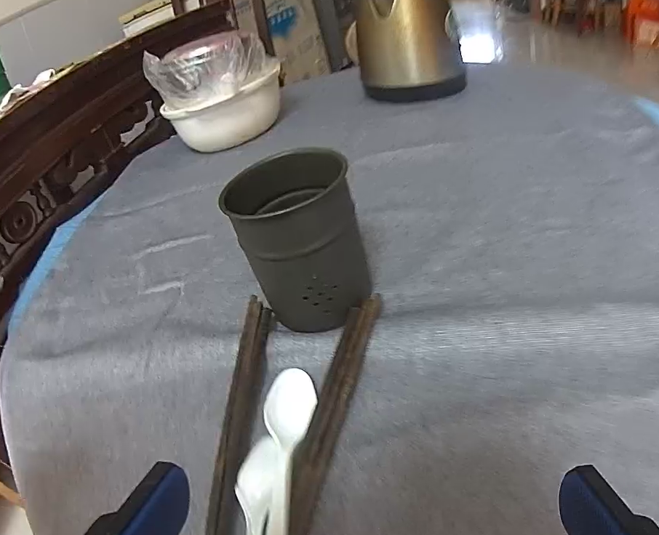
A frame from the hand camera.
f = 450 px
<question>Distance of the spot at pixel x=158, y=510 from camera < 6 cm? Answer yes or no.</question>
<answer>no</answer>
<question>Is it the case that the spot at pixel x=412, y=3 lies farther from the camera than the spot at pixel x=633, y=91? Answer yes or no.</question>
<answer>no</answer>
<question>Is the spot at pixel x=521, y=83 at a shallower depth than the spot at pixel x=160, y=309? Answer yes or no.</question>
<answer>no</answer>
<question>Determine whether the spot at pixel x=600, y=403 or the spot at pixel x=265, y=344 is closer to the camera.</question>
<answer>the spot at pixel x=600, y=403</answer>
